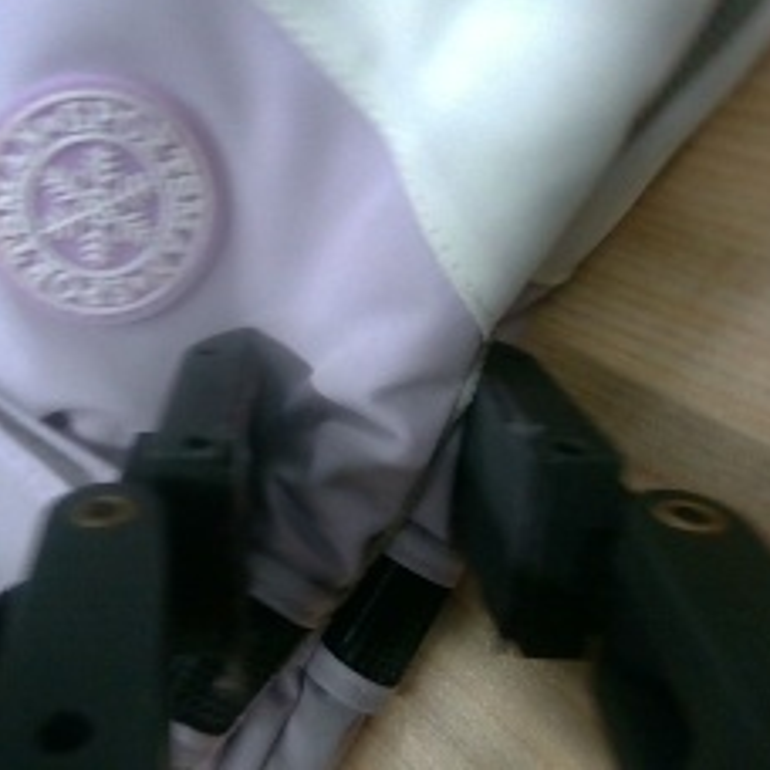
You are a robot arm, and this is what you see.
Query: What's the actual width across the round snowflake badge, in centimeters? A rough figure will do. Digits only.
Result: 3
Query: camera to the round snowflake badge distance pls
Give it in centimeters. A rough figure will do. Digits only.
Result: 9
